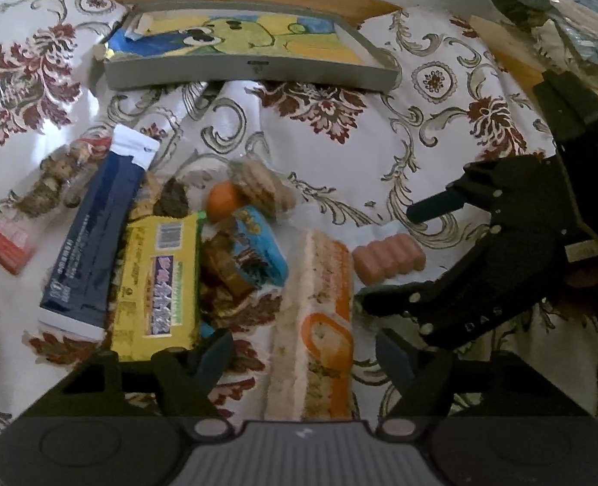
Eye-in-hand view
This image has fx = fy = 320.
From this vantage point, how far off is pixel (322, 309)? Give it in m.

It's roughly 0.156 metres from the lens.

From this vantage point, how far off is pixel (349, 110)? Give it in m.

It's roughly 0.326 metres from the lens.

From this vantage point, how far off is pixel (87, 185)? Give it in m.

It's roughly 0.201 metres from the lens.

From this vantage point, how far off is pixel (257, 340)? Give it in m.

It's roughly 0.163 metres from the lens.

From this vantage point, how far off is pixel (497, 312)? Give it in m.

It's roughly 0.130 metres from the lens.

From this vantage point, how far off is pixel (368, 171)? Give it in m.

It's roughly 0.310 metres from the lens.

